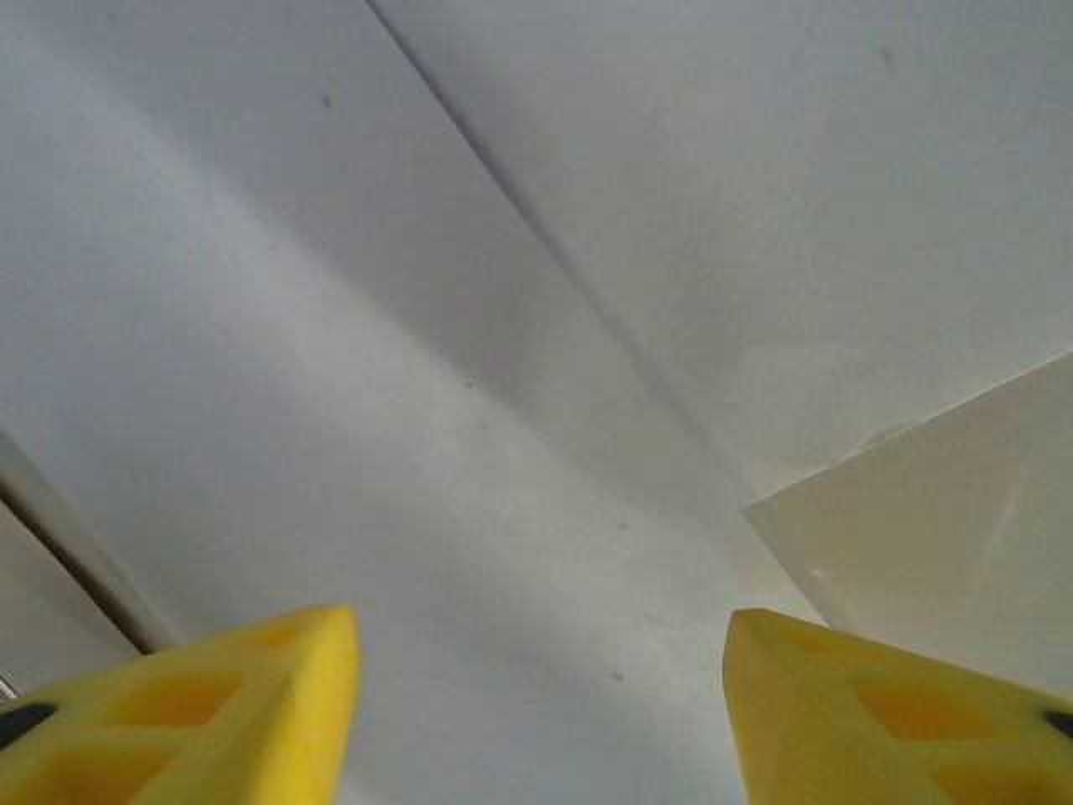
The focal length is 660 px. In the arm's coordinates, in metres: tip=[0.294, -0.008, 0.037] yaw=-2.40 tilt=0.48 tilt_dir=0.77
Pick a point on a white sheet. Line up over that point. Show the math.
White sheet: at (336, 369)
Going straight down, the gripper lands at: (610, 538)
Error right in the image ≈ -0.058 m
Error up in the image ≈ 0.019 m
Image right, in the arm's axes = (cos(yaw), sin(yaw)) = (cos(-2.40), sin(-2.40)) = (-0.737, -0.675)
Image up, in the arm's axes = (-sin(yaw), cos(yaw)) = (0.675, -0.737)
Move = error right × image right + error up × image up = -0.058 × (-0.737, -0.675) + 0.019 × (0.675, -0.737) = (0.056, 0.025) m
Target = tip + move = (0.294, -0.008) + (0.056, 0.025) = (0.350, 0.017) m
Length of the move = √(0.056² + 0.025²) = 0.061 m
Already lined up (within 0.02 m)? 0.061 ≥ 0.02, so no
